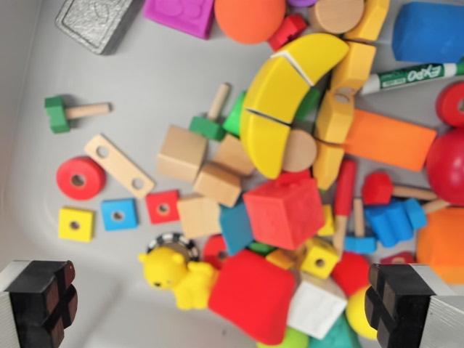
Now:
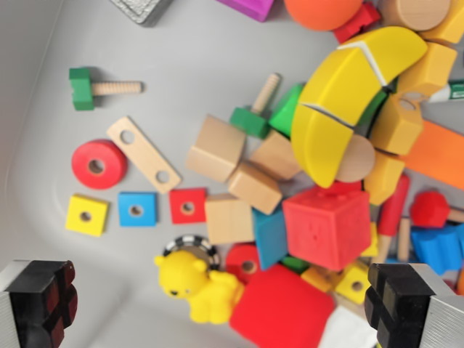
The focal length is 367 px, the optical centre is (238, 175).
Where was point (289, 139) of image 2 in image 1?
[239, 140]
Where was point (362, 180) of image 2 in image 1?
[310, 168]
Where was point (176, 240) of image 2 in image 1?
[156, 238]
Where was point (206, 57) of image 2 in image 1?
[162, 74]
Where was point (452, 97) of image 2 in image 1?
[382, 87]
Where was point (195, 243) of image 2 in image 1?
[174, 240]
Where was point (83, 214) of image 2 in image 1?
[73, 223]
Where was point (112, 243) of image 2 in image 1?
[101, 246]
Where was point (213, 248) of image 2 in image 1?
[191, 242]
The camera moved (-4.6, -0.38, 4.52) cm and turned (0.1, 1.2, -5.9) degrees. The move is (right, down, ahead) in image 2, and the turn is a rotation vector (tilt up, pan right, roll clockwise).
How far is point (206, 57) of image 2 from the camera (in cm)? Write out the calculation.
In image 1: (162, 74)
Lens distortion: small
Corrected for the turn = (162, 74) rotated by (-0.1, -1.2, 5.9) degrees = (165, 67)
Shift in x = 165 - 206 = -41 px
Pixels from centre = 165 - 238 = -73 px
Depth = (focal length × move right - pixels from centre × move ahead) / shift = (367 × (-4.6) - (-73) × 4.52) / (-41) = (-1688.2 - (-329.96)) / (-41) = -1358.24 / (-41) = 33.1 cm
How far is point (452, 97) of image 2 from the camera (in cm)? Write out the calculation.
In image 1: (382, 87)
Lens distortion: small
Corrected for the turn = (382, 87) rotated by (-0.1, -1.2, 5.9) degrees = (381, 103)
Shift in x = 381 - 452 = -71 px
Pixels from centre = 381 - 238 = 143 px
Depth = (focal length × move right - pixels from centre × move ahead) / shift = (367 × (-4.6) - 143 × 4.52) / (-71) = (-1688.2 - 646.36) / (-71) = -2334.56 / (-71) = 32.9 cm
